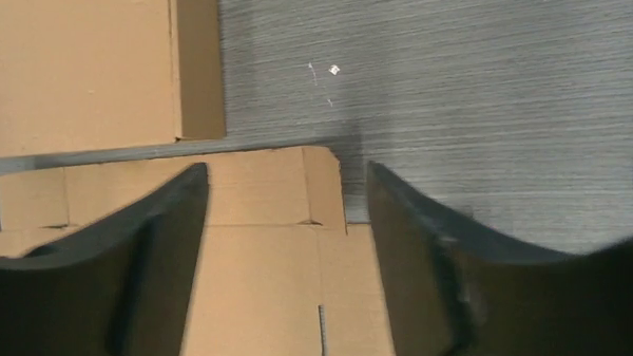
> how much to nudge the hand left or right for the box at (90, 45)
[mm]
153 millimetres to the left
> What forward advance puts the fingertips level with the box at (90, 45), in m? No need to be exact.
0.17 metres
